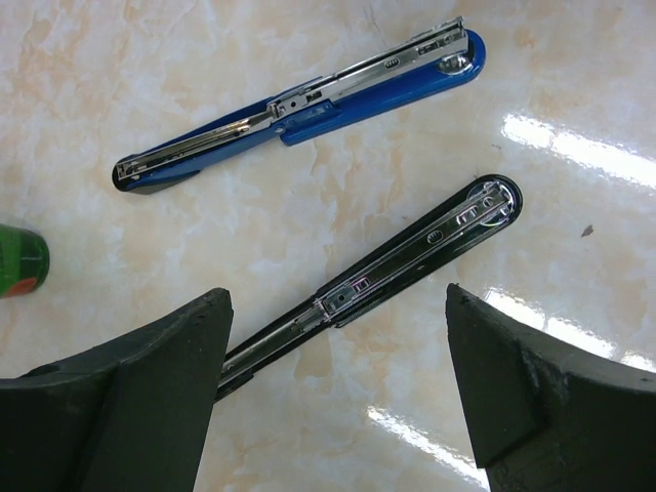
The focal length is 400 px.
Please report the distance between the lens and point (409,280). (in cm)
Roughly 25.6 centimetres.
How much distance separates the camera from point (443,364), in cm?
Looks like 26.6 centimetres.
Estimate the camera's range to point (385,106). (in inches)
Roughly 11.0 inches.
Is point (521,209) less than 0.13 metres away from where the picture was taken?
nope
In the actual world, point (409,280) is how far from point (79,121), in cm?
roughly 32.6 centimetres
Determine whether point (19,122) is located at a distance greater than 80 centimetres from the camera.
nope
